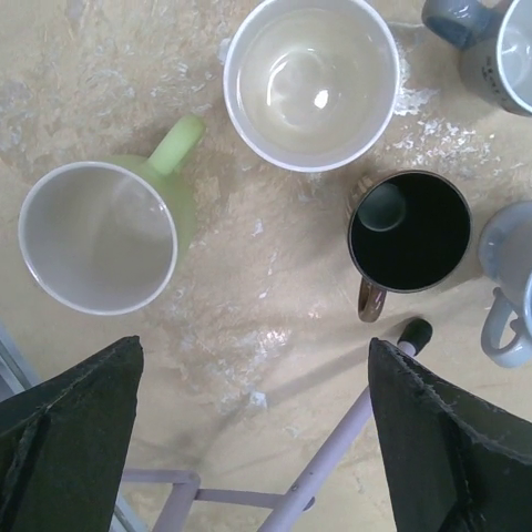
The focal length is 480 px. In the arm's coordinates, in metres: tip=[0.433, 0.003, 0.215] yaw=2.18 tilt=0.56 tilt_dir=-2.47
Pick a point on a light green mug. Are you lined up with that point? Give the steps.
Light green mug: at (108, 224)
Where the gripper would land: (277, 226)
Error right in the image ≈ -0.117 m
Error up in the image ≈ 0.004 m
Image right, in the arm's axes = (cos(yaw), sin(yaw)) = (cos(2.18), sin(2.18)) = (-0.572, 0.820)
Image up, in the arm's axes = (-sin(yaw), cos(yaw)) = (-0.820, -0.572)
Move = error right · image right + error up · image up = -0.117 · (-0.572, 0.820) + 0.004 · (-0.820, -0.572) = (0.064, -0.098) m
New position = tip + move = (0.433, 0.003) + (0.064, -0.098) = (0.497, -0.095) m
Length of the move = √(0.064² + (-0.098)²) = 0.117 m
Lined up (within 0.02 m)? 0.117 ≥ 0.02, so no
